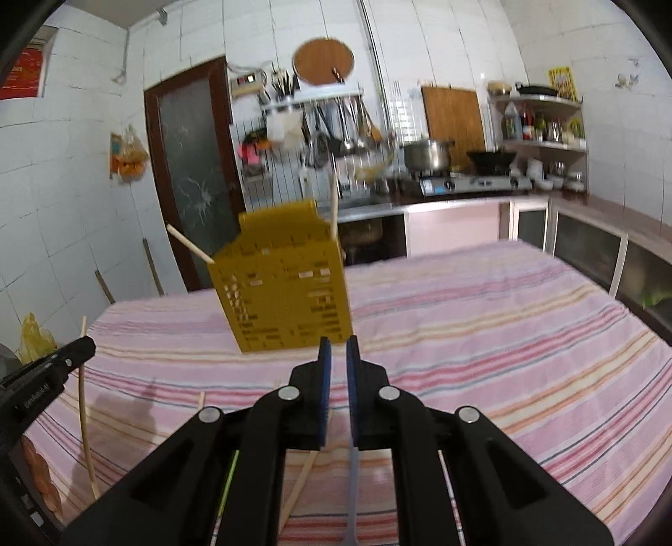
Q: What's the distance to the spot at column 412, row 200 from the camera position (millimetres)?
A: approximately 1081 mm
Q: Compute the depth of the spot at column 545, row 288 in camera coordinates. Use millimetres.
A: approximately 300 mm
Q: How far is the spot at column 318, row 371 from me, looking through this camera (millimetres)?
A: approximately 92 mm
